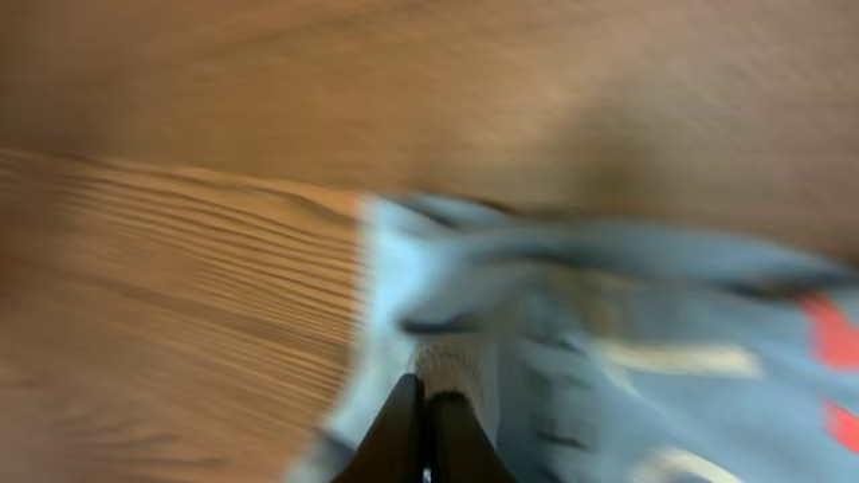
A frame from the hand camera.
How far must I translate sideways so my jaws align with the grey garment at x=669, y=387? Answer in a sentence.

Laterally, the grey garment at x=669, y=387 lies away from the gripper tips by 86 millimetres right.

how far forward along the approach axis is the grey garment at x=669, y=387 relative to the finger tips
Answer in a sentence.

Looking down the gripper's axis, the fingertips are behind the grey garment at x=669, y=387 by 47 millimetres.

